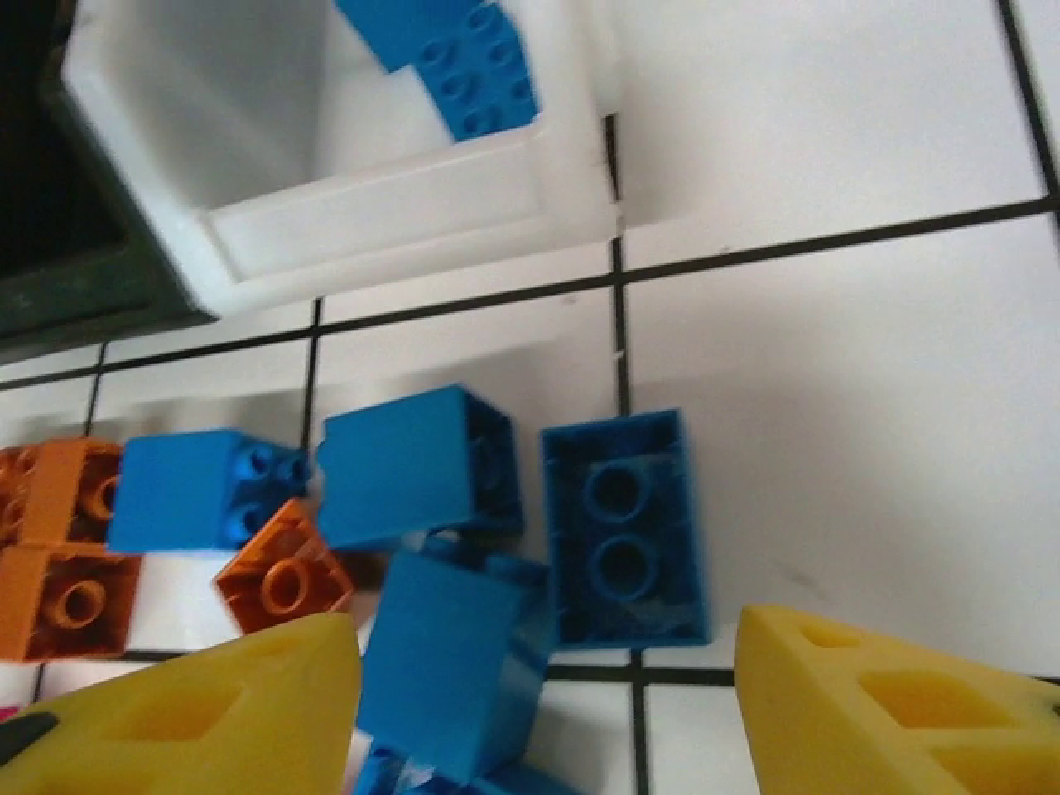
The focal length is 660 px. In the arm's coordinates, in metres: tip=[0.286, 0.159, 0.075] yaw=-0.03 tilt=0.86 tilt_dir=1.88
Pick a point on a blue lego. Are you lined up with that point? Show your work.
Blue lego: pixel (623, 529)
Where the gripper would land, going straight down: (623, 641)
Offset right in the image: about 0.001 m
Offset up in the image: about 0.023 m
Image right, in the arm's axes = (cos(yaw), sin(yaw)) = (cos(-0.03), sin(-0.03)) = (1.000, -0.030)
Image up, in the arm's axes = (-sin(yaw), cos(yaw)) = (0.030, 1.000)
Move = offset right * image right + offset up * image up = 0.001 * (1.000, -0.030) + 0.023 * (0.030, 1.000) = (0.002, 0.023) m
Target = tip + move = (0.286, 0.159) + (0.002, 0.023) = (0.288, 0.182) m
Distance to move = sqrt(0.002^2 + 0.023^2) = 0.023 m
Lined up (within 0.02 m)? 0.023 >= 0.02, so no
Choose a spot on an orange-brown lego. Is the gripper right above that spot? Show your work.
Orange-brown lego: pixel (68, 595)
Where the gripper would land, going straight down: (623, 641)
Offset right in the image: about -0.168 m
Offset up in the image: about 0.014 m
Image right, in the arm's axes = (cos(yaw), sin(yaw)) = (cos(-0.03), sin(-0.03)) = (1.000, -0.030)
Image up, in the arm's axes = (-sin(yaw), cos(yaw)) = (0.030, 1.000)
Move = offset right * image right + offset up * image up = -0.168 * (1.000, -0.030) + 0.014 * (0.030, 1.000) = (-0.168, 0.019) m
Target = tip + move = (0.286, 0.159) + (-0.168, 0.019) = (0.118, 0.178) m
Distance to move = sqrt((-0.168)^2 + 0.019^2) = 0.169 m
Lined up (within 0.02 m)? 0.169 >= 0.02, so no
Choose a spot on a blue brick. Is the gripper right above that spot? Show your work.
Blue brick: pixel (421, 462)
Where the gripper would land, going straight down: (623, 641)
Offset right in the image: about -0.040 m
Offset up in the image: about 0.039 m
Image right, in the arm's axes = (cos(yaw), sin(yaw)) = (cos(-0.03), sin(-0.03)) = (1.000, -0.030)
Image up, in the arm's axes = (-sin(yaw), cos(yaw)) = (0.030, 1.000)
Move = offset right * image right + offset up * image up = -0.040 * (1.000, -0.030) + 0.039 * (0.030, 1.000) = (-0.039, 0.040) m
Target = tip + move = (0.286, 0.159) + (-0.039, 0.040) = (0.247, 0.199) m
Distance to move = sqrt((-0.039)^2 + 0.040^2) = 0.056 m
Lined up (within 0.02 m)? 0.056 >= 0.02, so no
